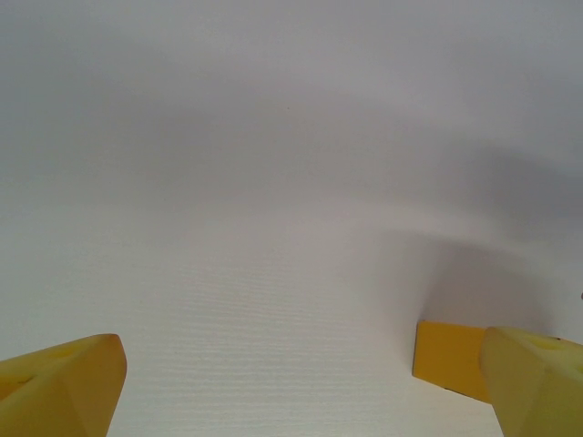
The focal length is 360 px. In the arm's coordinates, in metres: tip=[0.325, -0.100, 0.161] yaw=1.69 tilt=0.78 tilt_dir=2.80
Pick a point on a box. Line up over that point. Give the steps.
Box: pixel (451, 357)
Spot straight below the gripper: (202, 321)
Error right in the picture ≈ 0.160 m
Error up in the picture ≈ -0.024 m
Picture right, in the arm's axes = (cos(yaw), sin(yaw)) = (cos(1.69), sin(1.69)) = (-0.119, 0.993)
Picture up, in the arm's axes = (-sin(yaw), cos(yaw)) = (-0.993, -0.119)
Move = error right · picture right + error up · picture up = 0.160 · (-0.119, 0.993) + (-0.024) · (-0.993, -0.119) = (0.005, 0.162) m
Target = tip + move = (0.325, -0.100) + (0.005, 0.162) = (0.330, 0.062) m
Distance to move = √(0.005² + 0.162²) = 0.162 m
Lined up before the move (within 0.02 m)? 0.162 ≥ 0.02, so no
